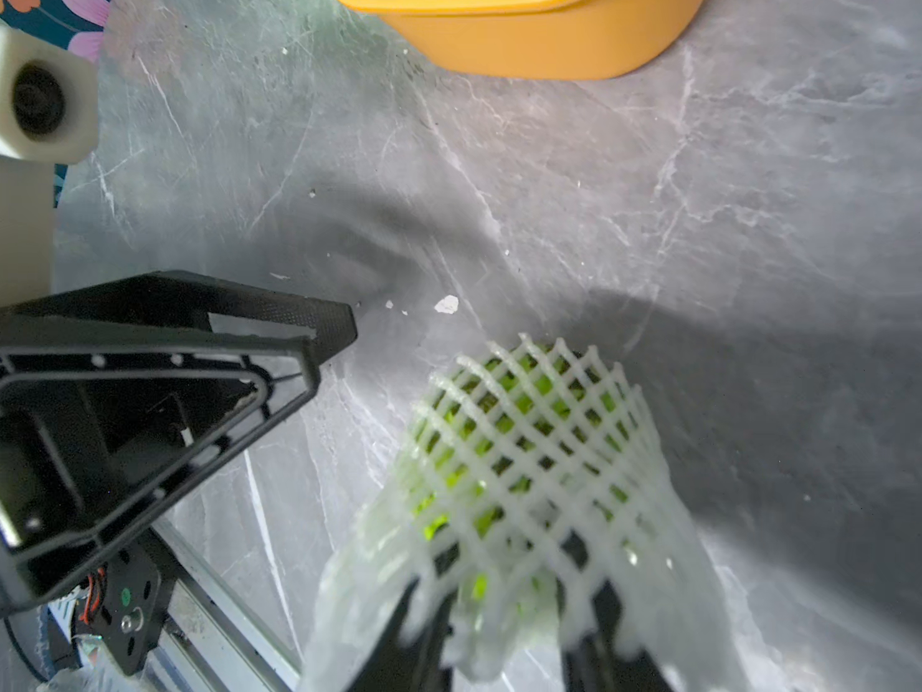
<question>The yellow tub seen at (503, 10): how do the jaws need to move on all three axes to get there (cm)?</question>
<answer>I'd say 0.1 cm to the right, 10.7 cm up and 9.3 cm forward.</answer>
